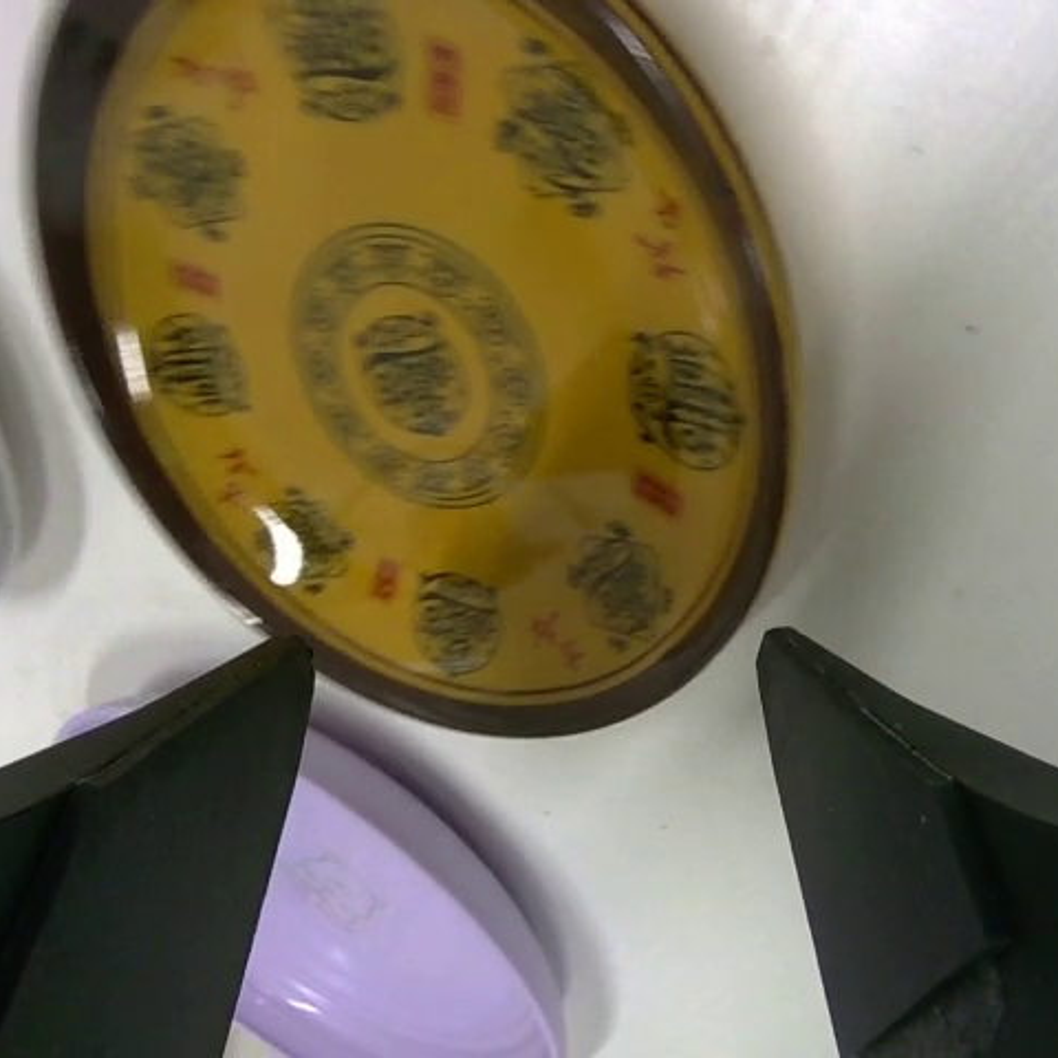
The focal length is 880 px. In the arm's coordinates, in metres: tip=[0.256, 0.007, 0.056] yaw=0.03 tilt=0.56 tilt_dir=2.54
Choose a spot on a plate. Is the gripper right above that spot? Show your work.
Plate: at (419, 285)
Spot straight below the gripper: (585, 584)
Offset right in the image ≈ -0.032 m
Offset up in the image ≈ 0.053 m
Image right, in the arm's axes = (cos(yaw), sin(yaw)) = (cos(0.03), sin(0.03)) = (1.000, 0.030)
Image up, in the arm's axes = (-sin(yaw), cos(yaw)) = (-0.030, 1.000)
Move = offset right * image right + offset up * image up = -0.032 * (1.000, 0.030) + 0.053 * (-0.030, 1.000) = (-0.034, 0.052) m
Target = tip + move = (0.256, 0.007) + (-0.034, 0.052) = (0.222, 0.059) m
Distance to move = sqrt((-0.034)^2 + 0.052^2) = 0.062 m
Lined up (within 0.02 m)? 0.062 >= 0.02, so no
